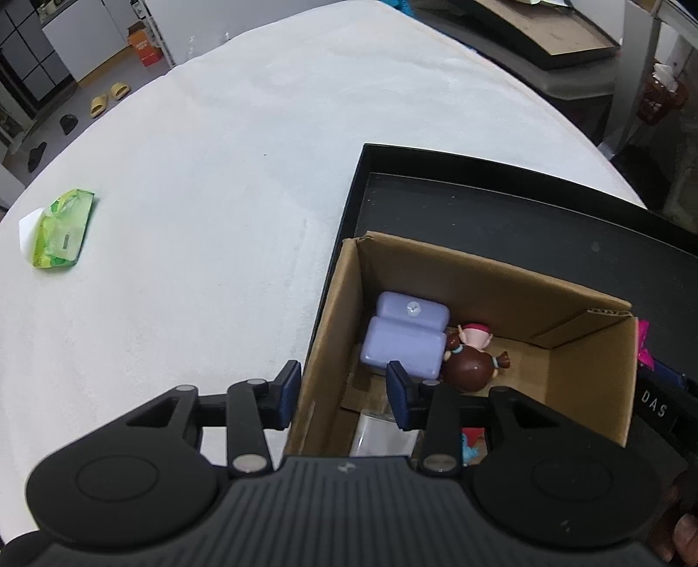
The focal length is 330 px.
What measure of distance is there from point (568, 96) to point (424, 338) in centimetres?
45.6

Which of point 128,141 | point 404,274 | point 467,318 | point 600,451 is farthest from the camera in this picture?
point 128,141

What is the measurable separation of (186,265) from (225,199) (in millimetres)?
69

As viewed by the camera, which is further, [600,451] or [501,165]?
[501,165]

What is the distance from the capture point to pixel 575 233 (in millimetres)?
220

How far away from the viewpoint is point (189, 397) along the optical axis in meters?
0.09

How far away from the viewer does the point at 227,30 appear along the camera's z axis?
3.077 feet

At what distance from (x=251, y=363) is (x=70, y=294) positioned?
243 mm

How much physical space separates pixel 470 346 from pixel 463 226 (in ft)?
0.35

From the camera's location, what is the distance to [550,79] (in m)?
0.33

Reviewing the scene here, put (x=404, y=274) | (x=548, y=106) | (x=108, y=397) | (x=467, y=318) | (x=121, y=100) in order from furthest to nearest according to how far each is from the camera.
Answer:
(x=121, y=100), (x=548, y=106), (x=108, y=397), (x=467, y=318), (x=404, y=274)

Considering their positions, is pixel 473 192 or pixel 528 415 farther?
pixel 473 192

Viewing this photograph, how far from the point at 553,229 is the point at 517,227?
3.5 cm

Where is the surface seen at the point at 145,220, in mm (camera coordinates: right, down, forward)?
(-201, -71, 276)

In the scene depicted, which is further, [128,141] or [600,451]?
[128,141]

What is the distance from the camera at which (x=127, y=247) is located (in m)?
0.27

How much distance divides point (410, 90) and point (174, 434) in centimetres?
36.3

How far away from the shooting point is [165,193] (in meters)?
0.28

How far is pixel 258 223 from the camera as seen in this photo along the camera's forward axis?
25.5 centimetres

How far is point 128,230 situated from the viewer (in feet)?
0.90

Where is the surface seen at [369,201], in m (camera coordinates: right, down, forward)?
(0.019, -0.071, 0.250)

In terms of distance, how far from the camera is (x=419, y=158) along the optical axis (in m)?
0.23

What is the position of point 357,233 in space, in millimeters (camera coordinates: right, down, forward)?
(9, -43, 241)
